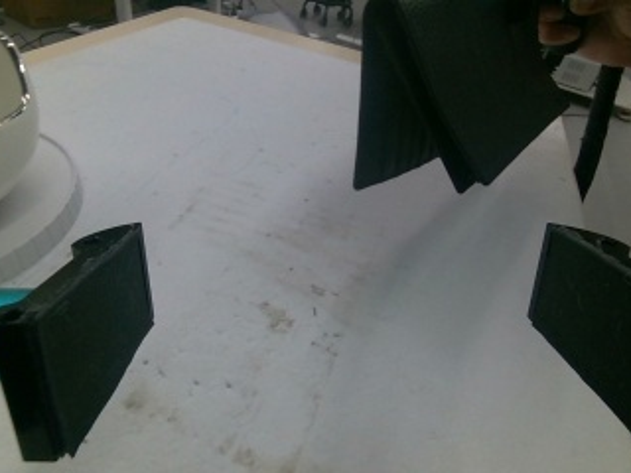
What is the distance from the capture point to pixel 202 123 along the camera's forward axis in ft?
1.19

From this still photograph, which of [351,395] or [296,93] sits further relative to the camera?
[296,93]

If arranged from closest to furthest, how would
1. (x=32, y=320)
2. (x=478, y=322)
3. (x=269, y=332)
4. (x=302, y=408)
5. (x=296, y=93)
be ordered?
(x=32, y=320), (x=302, y=408), (x=269, y=332), (x=478, y=322), (x=296, y=93)

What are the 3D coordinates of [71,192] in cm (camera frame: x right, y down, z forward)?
(-14.4, -2.6, 24.8)

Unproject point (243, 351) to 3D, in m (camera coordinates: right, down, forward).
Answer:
(-0.034, 0.055, 0.202)

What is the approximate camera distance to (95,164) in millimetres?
293

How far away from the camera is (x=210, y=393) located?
183mm

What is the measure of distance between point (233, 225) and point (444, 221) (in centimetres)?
15.0

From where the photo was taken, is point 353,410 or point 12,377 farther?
point 353,410

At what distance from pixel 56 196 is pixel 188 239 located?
0.08 m

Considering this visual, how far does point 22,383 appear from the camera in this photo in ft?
0.20

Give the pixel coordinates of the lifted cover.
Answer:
(458, 89)

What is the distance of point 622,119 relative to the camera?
2.54 meters

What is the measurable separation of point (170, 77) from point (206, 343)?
319mm

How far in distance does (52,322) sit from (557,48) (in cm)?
41.1

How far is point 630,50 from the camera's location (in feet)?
1.15

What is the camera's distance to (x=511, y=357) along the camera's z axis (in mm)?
227

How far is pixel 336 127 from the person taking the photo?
39.8 cm
